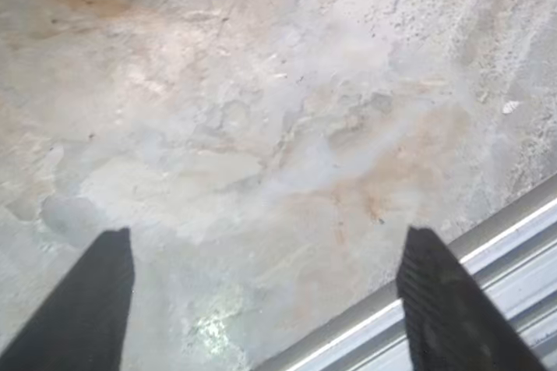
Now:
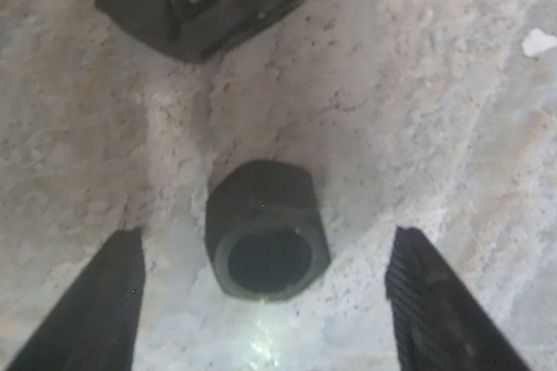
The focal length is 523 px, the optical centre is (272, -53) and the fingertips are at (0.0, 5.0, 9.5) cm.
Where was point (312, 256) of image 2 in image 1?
out of view
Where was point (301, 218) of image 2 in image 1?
out of view
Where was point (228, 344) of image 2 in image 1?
[317, 60]
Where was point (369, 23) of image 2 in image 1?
out of view
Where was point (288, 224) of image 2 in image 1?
out of view
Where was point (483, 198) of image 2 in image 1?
out of view
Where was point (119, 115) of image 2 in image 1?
out of view
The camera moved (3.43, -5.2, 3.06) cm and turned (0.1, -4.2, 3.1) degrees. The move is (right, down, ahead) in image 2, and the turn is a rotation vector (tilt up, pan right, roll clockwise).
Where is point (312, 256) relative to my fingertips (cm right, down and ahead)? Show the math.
Match in image 1: out of view, so can't triangulate
Depth ≈ 9.2 cm
Right of the camera ≈ 0.7 cm
Down from the camera ≈ 5.1 cm
From the fingertips = (right, down, depth) − fingertips = (0.7, 5.1, 9.2) − (0.0, 5.0, 9.5) = (0.7, 0.1, -0.3) cm
Between the fingers? yes
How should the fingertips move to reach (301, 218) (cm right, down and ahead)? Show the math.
Match in image 1: out of view, so can't triangulate
Depth ≈ 9.1 cm
Right of the camera ≈ 0.5 cm
Down from the camera ≈ 4.4 cm
From the fingertips = (right, down, depth) − fingertips = (0.5, 4.4, 9.1) − (0.0, 5.0, 9.5) = (0.5, -0.6, -0.4) cm
Between the fingers? yes
